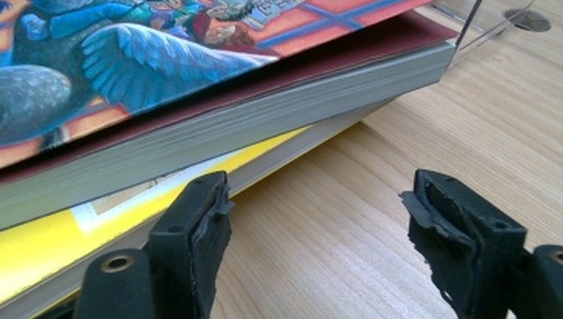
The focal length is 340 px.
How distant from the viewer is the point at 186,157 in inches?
4.68

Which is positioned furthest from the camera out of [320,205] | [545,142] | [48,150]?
[545,142]

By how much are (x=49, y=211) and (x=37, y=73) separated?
0.051 metres

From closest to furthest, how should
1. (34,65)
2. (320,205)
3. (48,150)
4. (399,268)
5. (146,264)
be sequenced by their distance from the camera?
(146,264), (48,150), (34,65), (399,268), (320,205)

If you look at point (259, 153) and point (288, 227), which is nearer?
point (259, 153)

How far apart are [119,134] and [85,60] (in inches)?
1.71

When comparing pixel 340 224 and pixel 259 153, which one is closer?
pixel 259 153

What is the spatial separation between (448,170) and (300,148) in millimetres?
106

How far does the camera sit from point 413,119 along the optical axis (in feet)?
0.739

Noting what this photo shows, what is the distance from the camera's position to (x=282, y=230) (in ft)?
0.551

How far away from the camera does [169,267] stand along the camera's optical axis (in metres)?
0.067

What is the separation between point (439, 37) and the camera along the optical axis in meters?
0.143

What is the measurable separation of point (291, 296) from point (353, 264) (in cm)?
3.4

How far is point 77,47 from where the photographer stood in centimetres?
13.3

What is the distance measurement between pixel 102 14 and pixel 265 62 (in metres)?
0.090

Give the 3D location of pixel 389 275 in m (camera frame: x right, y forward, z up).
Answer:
(0.051, 0.155, -0.055)

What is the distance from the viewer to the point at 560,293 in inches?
2.09

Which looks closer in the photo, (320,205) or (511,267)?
(511,267)

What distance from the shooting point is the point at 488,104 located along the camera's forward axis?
240 mm

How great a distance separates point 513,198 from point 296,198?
4.96 inches

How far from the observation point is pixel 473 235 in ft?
0.231

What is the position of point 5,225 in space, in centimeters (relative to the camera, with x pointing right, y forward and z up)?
(-8.3, 10.3, -2.0)

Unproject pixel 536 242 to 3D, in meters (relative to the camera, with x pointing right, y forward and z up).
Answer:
(0.134, 0.169, -0.044)
